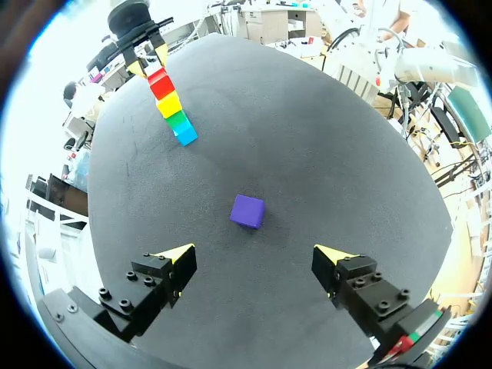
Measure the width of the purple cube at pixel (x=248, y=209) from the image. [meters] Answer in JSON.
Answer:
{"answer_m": 0.033}
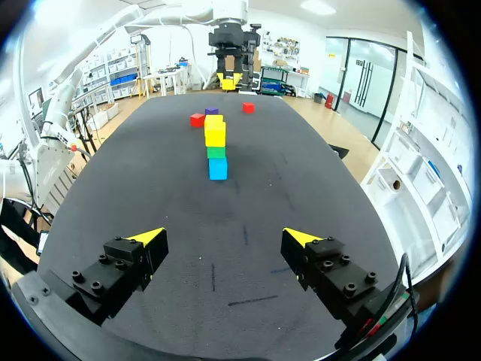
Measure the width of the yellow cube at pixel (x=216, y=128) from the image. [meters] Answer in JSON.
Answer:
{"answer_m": 0.031}
